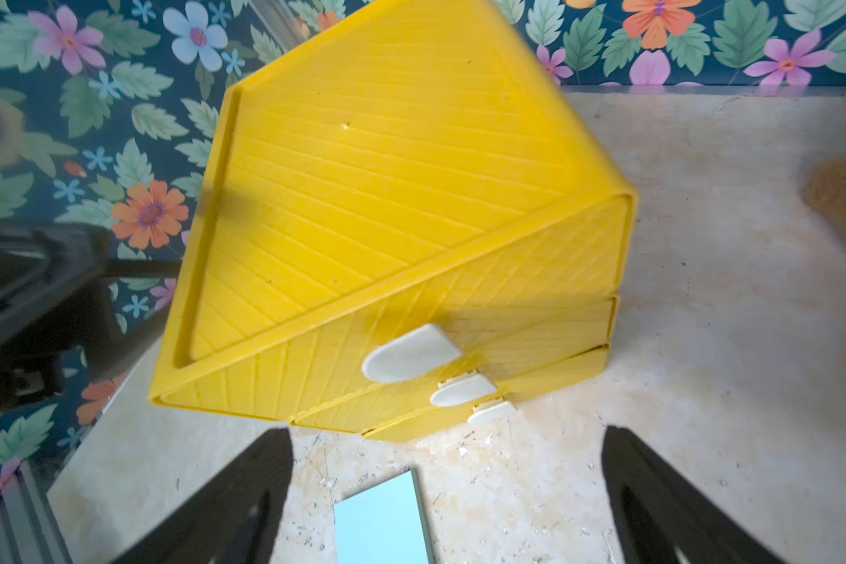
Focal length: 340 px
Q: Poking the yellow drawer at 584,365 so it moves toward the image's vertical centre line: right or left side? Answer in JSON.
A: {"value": "right"}
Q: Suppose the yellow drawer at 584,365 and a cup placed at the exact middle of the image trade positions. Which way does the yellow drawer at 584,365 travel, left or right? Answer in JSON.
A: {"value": "left"}
